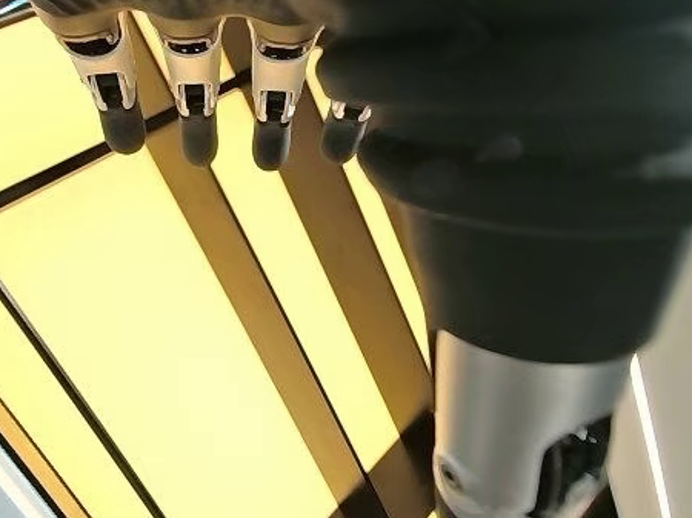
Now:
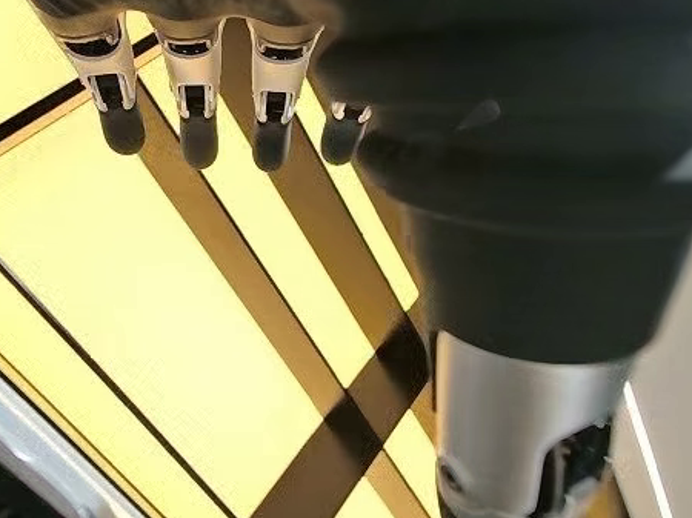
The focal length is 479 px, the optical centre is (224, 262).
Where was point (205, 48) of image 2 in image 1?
on the gripper
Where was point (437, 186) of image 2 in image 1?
on the gripper
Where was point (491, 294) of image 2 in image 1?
on the gripper
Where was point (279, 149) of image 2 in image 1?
on the gripper
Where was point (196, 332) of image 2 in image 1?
[215, 402]
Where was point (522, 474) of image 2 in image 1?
on the gripper
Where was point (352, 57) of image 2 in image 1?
on the gripper
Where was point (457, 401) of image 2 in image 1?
on the gripper
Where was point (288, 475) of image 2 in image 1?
out of view
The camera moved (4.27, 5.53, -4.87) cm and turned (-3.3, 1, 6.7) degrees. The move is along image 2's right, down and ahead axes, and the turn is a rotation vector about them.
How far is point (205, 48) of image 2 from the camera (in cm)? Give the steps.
Same point in image 1: it moves with the camera, so can't triangulate
Estimated depth ≈ 14.3 cm
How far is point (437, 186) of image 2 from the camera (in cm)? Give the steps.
Same point in image 1: it moves with the camera, so can't triangulate
Estimated depth ≈ 6.0 cm
